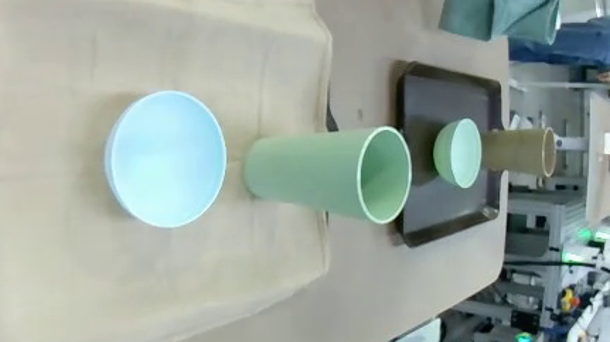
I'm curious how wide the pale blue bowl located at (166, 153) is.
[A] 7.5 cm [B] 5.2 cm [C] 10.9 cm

[C]

